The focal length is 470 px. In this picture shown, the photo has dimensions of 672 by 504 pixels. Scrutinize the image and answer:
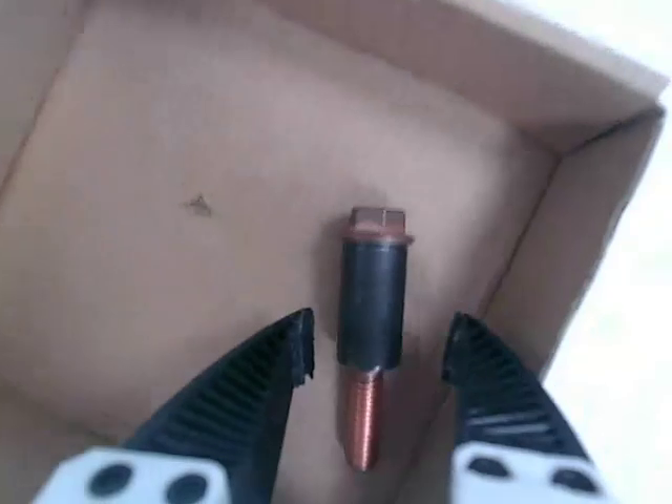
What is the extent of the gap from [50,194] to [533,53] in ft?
0.45

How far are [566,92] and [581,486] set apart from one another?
84 millimetres

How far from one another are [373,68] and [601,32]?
0.07 meters

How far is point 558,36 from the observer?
0.323 feet

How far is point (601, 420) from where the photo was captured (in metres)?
0.14

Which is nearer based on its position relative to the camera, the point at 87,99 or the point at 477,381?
the point at 477,381

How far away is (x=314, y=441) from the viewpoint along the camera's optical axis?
5.62 inches

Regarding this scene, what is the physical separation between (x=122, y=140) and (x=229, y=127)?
0.106ft

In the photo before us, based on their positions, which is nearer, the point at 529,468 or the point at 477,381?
the point at 529,468

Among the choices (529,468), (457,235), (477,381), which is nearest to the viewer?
(529,468)

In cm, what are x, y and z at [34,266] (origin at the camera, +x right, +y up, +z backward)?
(-9.4, -0.4, -14.3)

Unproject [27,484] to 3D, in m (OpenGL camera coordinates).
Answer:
(-0.076, -0.056, -0.113)

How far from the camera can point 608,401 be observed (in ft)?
0.46

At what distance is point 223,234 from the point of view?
5.60 inches

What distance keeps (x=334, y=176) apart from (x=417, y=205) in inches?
1.02

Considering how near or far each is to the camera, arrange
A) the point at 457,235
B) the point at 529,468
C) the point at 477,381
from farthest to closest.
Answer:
the point at 457,235 > the point at 477,381 > the point at 529,468

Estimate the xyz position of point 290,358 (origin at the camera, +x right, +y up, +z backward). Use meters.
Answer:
(-0.013, -0.026, -0.116)

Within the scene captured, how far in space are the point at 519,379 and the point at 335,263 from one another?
62 mm

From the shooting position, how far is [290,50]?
0.459 feet

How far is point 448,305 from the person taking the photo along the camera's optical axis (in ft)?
0.46

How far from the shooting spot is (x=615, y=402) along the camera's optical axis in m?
0.14

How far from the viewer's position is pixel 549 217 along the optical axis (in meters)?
0.13

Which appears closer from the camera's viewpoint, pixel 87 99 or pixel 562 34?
pixel 562 34
